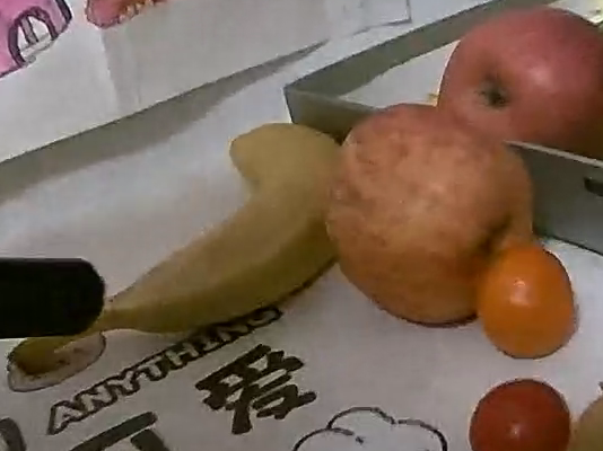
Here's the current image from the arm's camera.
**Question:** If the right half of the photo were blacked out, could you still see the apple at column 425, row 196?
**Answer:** no

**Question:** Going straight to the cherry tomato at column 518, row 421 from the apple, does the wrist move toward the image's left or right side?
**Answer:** right

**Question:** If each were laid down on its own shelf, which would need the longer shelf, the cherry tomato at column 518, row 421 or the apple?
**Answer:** the apple

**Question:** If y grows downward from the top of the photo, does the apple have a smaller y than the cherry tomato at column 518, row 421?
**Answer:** yes

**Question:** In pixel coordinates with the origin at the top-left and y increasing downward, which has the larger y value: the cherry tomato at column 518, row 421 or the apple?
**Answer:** the cherry tomato

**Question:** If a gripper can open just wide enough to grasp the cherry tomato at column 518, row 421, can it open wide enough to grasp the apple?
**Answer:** no

